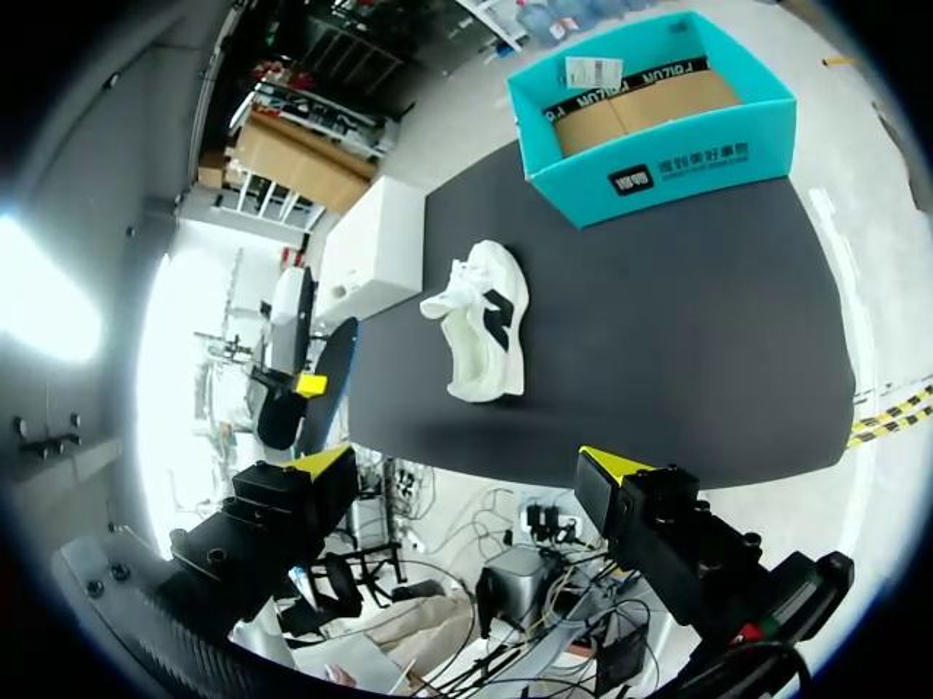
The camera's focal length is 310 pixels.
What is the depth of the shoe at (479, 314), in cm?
52.3
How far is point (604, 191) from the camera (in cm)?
36.1
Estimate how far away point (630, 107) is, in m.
0.389
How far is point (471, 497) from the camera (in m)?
1.513
